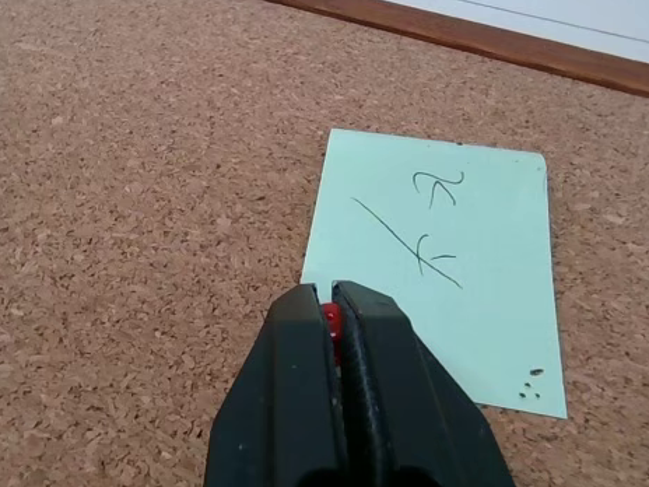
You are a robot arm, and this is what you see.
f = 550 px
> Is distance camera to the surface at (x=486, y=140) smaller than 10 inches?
yes
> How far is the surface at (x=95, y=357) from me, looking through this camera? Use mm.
96 millimeters
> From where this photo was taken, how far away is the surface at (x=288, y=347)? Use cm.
7.7 centimeters
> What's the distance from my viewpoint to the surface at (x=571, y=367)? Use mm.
105 millimeters
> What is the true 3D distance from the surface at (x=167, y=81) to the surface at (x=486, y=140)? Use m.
0.093 meters
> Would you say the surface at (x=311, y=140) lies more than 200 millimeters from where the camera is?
no
